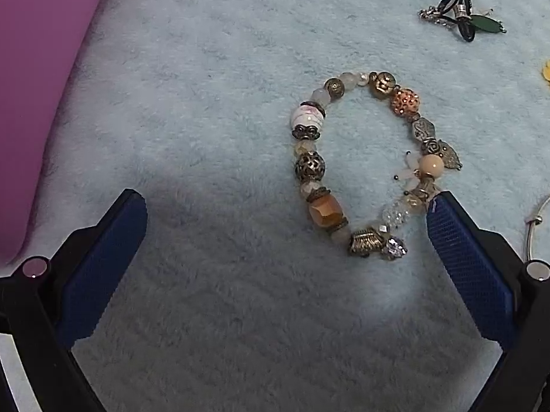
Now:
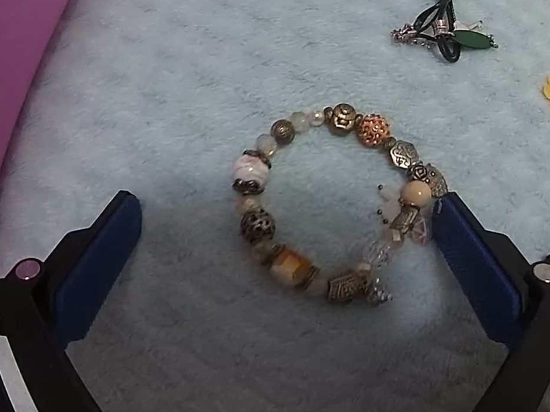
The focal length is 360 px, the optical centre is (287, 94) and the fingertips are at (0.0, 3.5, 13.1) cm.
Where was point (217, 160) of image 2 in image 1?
[275, 111]
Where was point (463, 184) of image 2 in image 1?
[480, 140]
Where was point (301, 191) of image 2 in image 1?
[349, 139]
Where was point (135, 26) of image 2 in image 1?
out of view
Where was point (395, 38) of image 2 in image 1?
[422, 18]
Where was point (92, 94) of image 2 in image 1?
[150, 49]
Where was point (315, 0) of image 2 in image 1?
out of view
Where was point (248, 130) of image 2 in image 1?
[302, 86]
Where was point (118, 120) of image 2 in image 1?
[179, 73]
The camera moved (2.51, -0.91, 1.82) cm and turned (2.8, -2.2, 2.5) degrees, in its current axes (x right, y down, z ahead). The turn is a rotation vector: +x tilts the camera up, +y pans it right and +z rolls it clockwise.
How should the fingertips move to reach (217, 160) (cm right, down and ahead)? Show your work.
Same point in image 1: (275, 111)
Lens distortion: small
With the camera's turn undone = (275, 111) rotated by (-2.8, 2.2, -2.5) degrees = (290, 129)
Parallax in x = 290 − 217 = 73 px
Pixels from centre = 290 − 287 = 3 px
Depth = (focal length × move right − pixels from centre × move ahead) ÷ parallax = (360 × 2.51 − 3 × 1.82) ÷ 73 = (903.6 − 5.46) ÷ 73 = 898.14 ÷ 73 = 12.3 cm
Right of the camera = (x − centre x) × depth ÷ focal length = (217 − 287) × 12.3 ÷ 360 = -2.4 cm
Down from the camera = (y − centre y) × depth ÷ focal length = (160 − 94) × 12.3 ÷ 360 = 2.3 cm
Offset = (right, down, depth) − fingertips = (-2.4, 2.3, 12.3) − (0.0, 3.5, 13.1) = (-2.4, -1.2, -0.8) cm
Would closing now pinch that exact spot? maybe
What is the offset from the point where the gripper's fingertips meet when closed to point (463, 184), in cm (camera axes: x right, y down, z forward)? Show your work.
Same point in image 1: (480, 140)
Lens distortion: too large to triangulate
Depth by eye ≈ 11.5 cm
Right of the camera ≈ 6.3 cm
Down from the camera ≈ 3.2 cm
Offset = (right, down, depth) − fingertips = (6.3, 3.2, 11.5) − (0.0, 3.5, 13.1) = (6.3, -0.3, -1.6) cm
Would closing now pinch that exact spot? no
